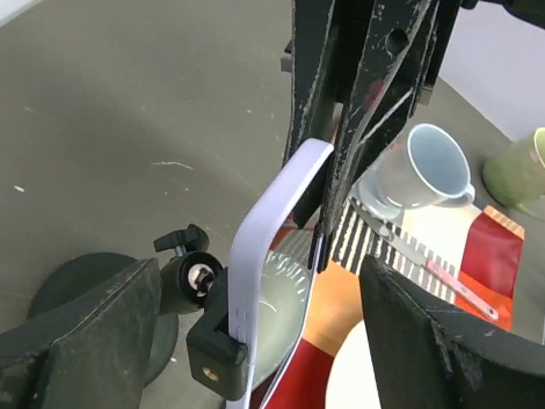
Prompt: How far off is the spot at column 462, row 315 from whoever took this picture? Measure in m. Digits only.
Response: 0.096

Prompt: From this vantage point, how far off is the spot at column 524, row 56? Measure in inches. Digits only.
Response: 28.2

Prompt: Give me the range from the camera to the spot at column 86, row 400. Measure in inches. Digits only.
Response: 3.3

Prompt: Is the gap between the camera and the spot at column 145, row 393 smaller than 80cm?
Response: yes

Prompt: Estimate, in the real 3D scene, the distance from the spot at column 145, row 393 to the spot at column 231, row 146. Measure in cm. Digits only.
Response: 25.2

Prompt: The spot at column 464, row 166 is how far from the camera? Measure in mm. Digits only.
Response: 493

